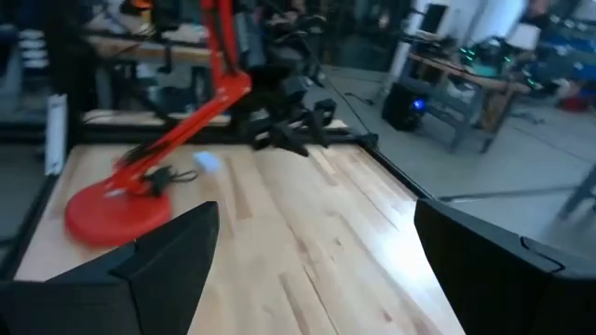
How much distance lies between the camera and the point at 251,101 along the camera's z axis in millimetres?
662

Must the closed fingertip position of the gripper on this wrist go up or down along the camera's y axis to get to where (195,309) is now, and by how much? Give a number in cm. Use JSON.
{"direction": "down", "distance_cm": 2.3}

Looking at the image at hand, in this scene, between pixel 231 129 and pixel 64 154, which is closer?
pixel 64 154

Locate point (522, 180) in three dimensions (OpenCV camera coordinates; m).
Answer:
(2.199, 0.139, 2.940)

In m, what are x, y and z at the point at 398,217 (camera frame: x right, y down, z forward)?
(0.210, 0.107, 0.633)

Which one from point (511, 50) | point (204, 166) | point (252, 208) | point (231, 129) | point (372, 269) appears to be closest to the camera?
point (372, 269)

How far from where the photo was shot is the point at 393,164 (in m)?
0.813

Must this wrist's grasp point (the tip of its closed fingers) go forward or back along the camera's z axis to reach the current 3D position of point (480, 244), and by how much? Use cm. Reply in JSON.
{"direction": "back", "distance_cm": 3.4}

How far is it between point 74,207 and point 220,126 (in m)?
0.405

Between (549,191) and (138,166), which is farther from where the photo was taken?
(549,191)

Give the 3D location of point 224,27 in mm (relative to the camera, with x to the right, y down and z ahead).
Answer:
(-96, -183, 401)

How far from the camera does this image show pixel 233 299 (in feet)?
1.310

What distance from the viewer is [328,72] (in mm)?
4676

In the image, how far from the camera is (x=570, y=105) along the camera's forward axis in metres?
4.659

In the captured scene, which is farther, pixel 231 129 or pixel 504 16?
pixel 504 16

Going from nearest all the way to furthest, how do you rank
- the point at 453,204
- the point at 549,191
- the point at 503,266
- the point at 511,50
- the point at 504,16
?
1. the point at 503,266
2. the point at 453,204
3. the point at 549,191
4. the point at 511,50
5. the point at 504,16

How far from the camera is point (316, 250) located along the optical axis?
1.657ft

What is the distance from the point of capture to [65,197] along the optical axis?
0.497m

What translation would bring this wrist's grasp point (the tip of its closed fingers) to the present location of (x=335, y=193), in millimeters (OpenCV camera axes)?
(73, 41, 557)

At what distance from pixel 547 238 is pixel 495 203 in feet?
1.362

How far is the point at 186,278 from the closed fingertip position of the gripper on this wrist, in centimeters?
5.0

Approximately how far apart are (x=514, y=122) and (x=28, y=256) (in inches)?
216.27

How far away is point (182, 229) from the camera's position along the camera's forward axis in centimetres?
8.2

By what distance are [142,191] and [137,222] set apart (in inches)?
2.10

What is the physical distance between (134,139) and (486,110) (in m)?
3.619

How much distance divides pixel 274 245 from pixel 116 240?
22.9 centimetres

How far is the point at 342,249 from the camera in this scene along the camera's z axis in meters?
0.519
